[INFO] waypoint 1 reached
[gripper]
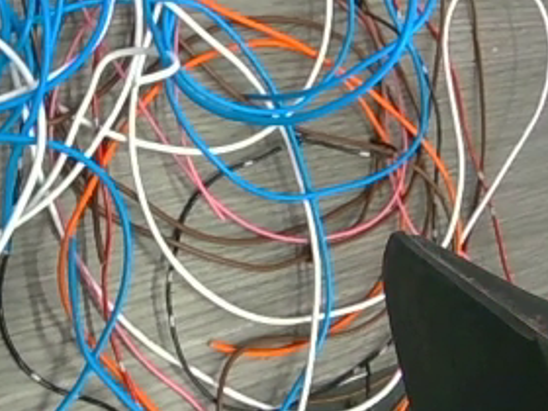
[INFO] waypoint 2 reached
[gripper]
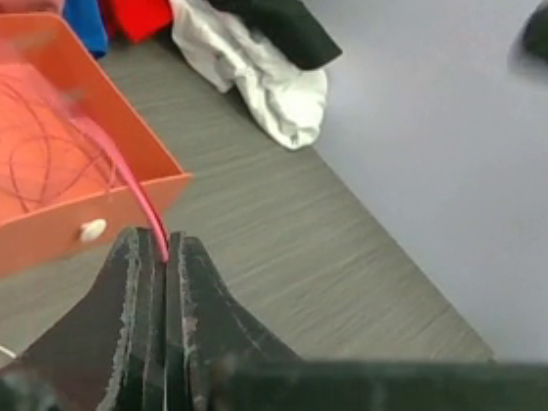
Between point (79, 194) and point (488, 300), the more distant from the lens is point (488, 300).
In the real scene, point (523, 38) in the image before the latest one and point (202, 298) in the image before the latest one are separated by 184 mm, point to point.
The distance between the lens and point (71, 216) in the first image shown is 198 mm.
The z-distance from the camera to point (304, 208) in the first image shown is 256 mm.
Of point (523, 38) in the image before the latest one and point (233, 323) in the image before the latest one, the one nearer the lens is point (233, 323) in the image before the latest one.
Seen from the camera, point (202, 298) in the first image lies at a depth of 234 mm.
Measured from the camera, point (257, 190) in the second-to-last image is 232 mm away.
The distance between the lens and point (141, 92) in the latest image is 740 mm.
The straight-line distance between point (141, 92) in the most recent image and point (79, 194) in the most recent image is 179 mm.
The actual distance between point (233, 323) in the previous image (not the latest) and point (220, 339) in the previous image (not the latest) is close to 7 mm.
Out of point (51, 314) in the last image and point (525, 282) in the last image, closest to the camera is point (51, 314) in the last image.
